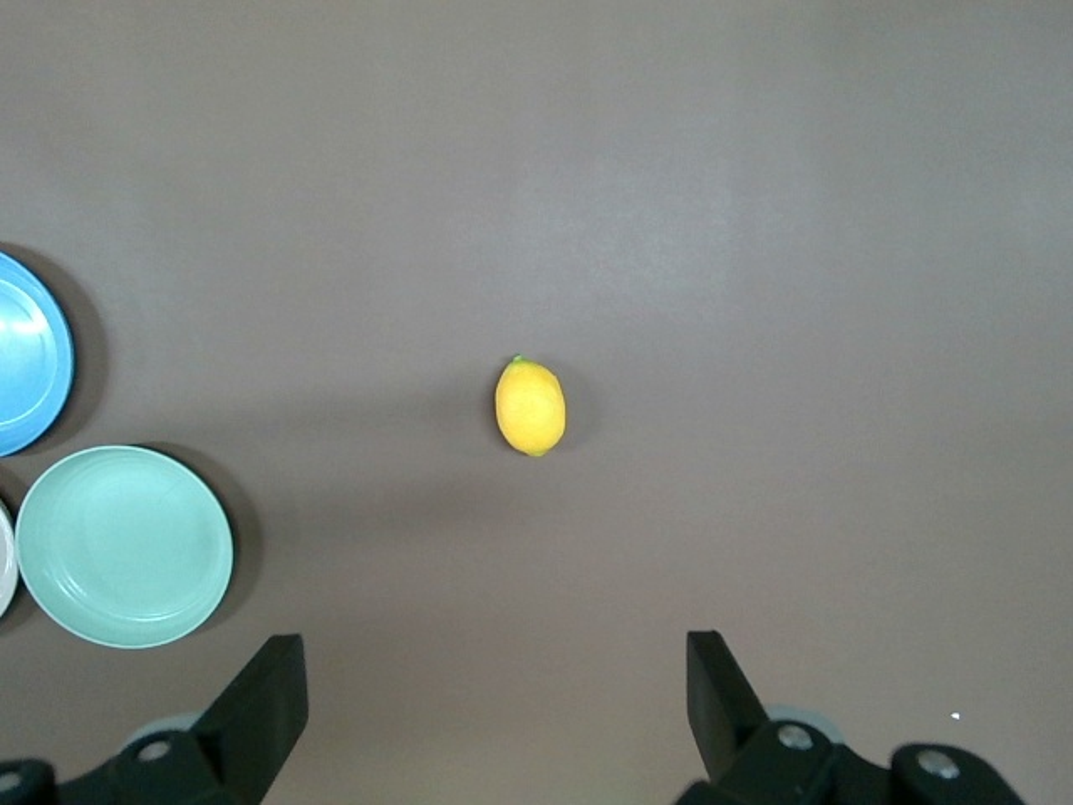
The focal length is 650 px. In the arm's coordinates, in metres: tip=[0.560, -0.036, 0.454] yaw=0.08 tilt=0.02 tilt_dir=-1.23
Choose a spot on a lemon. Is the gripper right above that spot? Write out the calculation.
Lemon: pixel (530, 408)
Spot straight below the gripper: (521, 414)
Gap right in the image: about 0.008 m
Gap up in the image: about 0.005 m
Image right, in the arm's axes = (cos(yaw), sin(yaw)) = (cos(0.08), sin(0.08)) = (0.997, 0.080)
Image up, in the arm's axes = (-sin(yaw), cos(yaw)) = (-0.080, 0.997)
Move = gap right * image right + gap up * image up = 0.008 * (0.997, 0.080) + 0.005 * (-0.080, 0.997) = (0.008, 0.006) m
New position = tip + move = (0.560, -0.036) + (0.008, 0.006) = (0.568, -0.030) m
Distance to move = sqrt(0.008^2 + 0.006^2) = 0.010 m
Lined up (within 0.02 m)? 0.010 < 0.02, so yes
